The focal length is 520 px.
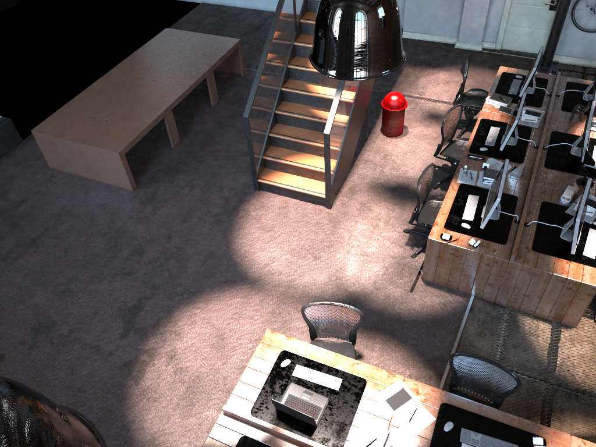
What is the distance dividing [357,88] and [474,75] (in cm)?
356

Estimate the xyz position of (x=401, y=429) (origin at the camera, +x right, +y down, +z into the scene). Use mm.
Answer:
(855, 1704, 4274)

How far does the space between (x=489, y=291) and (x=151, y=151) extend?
562cm

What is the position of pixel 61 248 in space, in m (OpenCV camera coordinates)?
(-3.21, 0.34, 7.01)

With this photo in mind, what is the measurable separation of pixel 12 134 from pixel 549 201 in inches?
325

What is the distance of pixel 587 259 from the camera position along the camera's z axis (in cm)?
540

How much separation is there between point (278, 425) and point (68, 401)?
2481 mm

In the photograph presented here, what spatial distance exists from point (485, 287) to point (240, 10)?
9.26m

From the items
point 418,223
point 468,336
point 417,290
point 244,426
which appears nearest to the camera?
point 244,426

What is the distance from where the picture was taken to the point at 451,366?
4514mm

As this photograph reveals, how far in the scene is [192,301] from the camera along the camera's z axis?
20.5 ft

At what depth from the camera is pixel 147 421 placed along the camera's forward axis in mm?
5218

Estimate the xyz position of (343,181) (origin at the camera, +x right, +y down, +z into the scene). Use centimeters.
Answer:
(67, -62, 759)

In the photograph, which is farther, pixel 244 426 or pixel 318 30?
pixel 244 426

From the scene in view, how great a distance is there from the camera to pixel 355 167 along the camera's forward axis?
7.85 metres

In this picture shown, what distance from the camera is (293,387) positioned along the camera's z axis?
15.0 feet

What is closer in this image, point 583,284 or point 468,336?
point 583,284

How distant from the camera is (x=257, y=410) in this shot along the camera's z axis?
4463mm

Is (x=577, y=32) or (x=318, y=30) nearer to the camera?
(x=318, y=30)

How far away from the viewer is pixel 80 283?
21.5 ft

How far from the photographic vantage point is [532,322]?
5.78 m

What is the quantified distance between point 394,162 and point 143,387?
188 inches

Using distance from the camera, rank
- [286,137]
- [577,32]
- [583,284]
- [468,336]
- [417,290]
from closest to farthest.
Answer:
[583,284], [468,336], [417,290], [286,137], [577,32]
